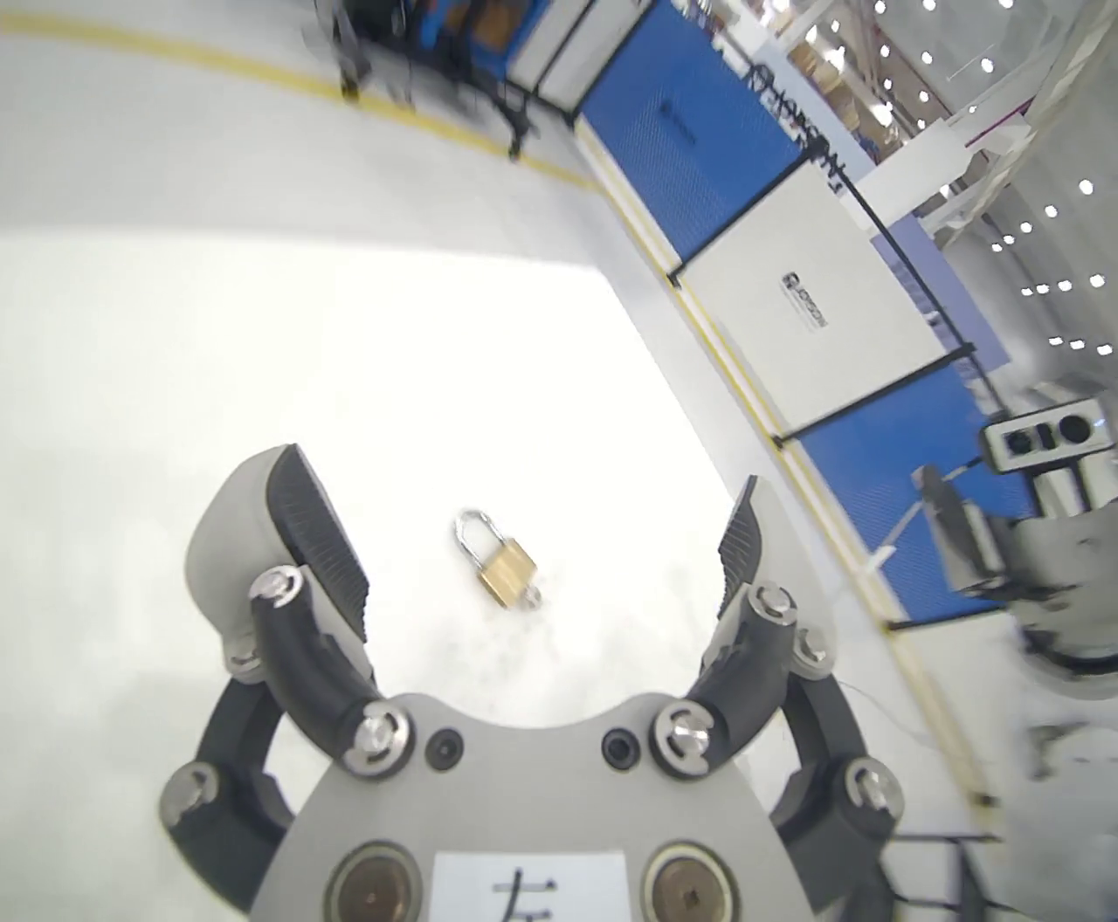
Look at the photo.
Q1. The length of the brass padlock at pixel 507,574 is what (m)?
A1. 0.099

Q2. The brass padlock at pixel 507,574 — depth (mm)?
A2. 327

